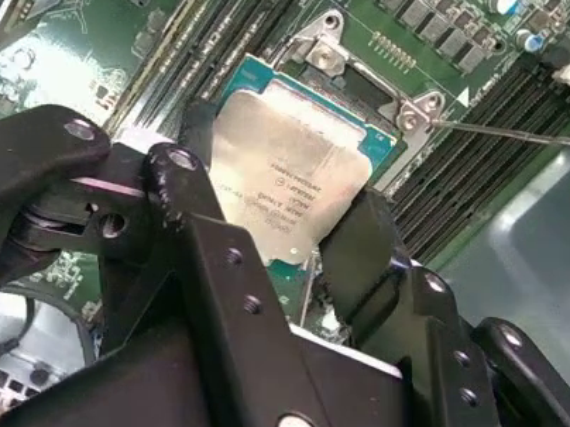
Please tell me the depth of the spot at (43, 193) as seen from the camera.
9.5 centimeters
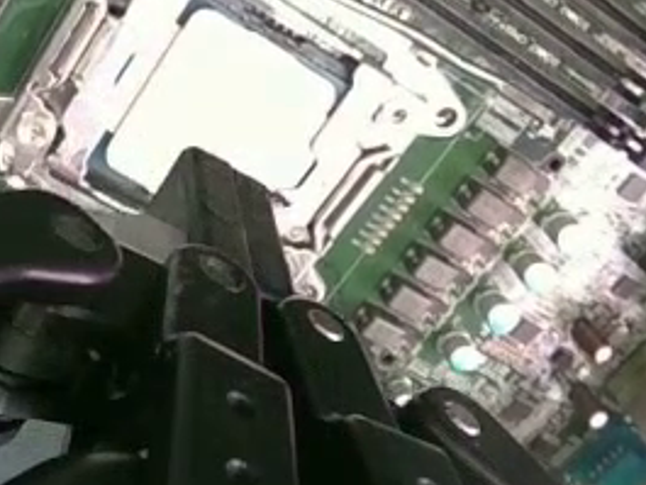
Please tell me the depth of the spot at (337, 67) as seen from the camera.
22.5 centimeters
